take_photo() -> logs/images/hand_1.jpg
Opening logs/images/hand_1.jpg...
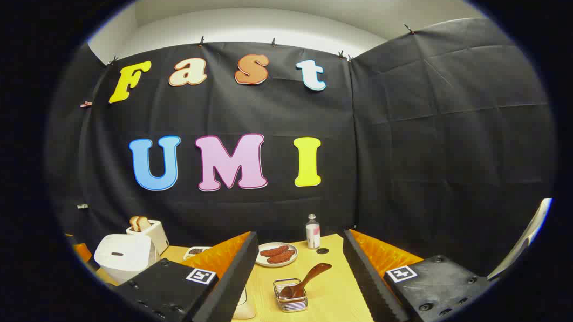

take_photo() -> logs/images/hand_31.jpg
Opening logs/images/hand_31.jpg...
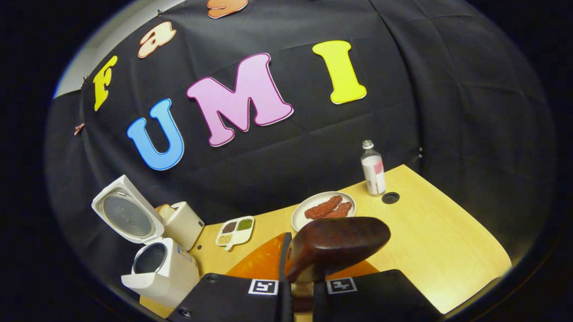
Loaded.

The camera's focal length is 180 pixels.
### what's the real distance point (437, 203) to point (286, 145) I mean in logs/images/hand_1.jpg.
Approximately 88.7 cm.

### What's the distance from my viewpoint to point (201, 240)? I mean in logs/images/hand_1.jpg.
Approximately 77.5 cm.

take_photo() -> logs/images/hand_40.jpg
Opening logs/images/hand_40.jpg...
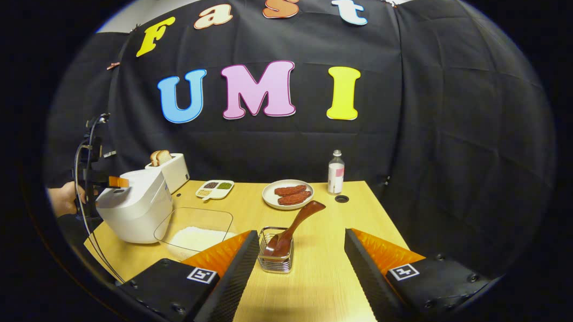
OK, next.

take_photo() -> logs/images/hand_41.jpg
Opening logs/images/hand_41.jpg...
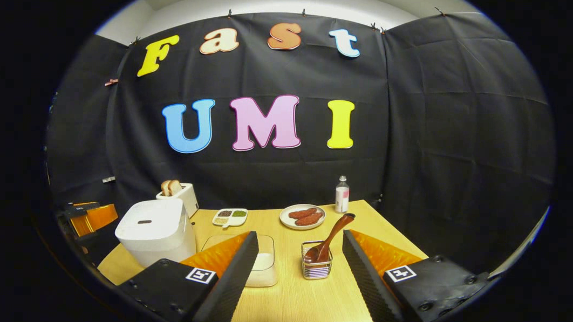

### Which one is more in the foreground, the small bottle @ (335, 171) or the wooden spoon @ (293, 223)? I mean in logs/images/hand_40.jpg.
The wooden spoon.

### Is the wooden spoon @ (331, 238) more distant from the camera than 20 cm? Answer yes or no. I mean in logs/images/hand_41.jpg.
Yes.

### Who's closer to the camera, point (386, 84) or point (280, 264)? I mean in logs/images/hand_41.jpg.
Point (280, 264).

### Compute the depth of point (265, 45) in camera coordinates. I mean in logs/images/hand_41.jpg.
Approximately 79.9 cm.

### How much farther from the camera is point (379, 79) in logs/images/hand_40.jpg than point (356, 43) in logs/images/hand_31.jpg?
20.0 cm.

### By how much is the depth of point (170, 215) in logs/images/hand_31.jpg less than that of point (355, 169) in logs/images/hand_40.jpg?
36.3 cm.

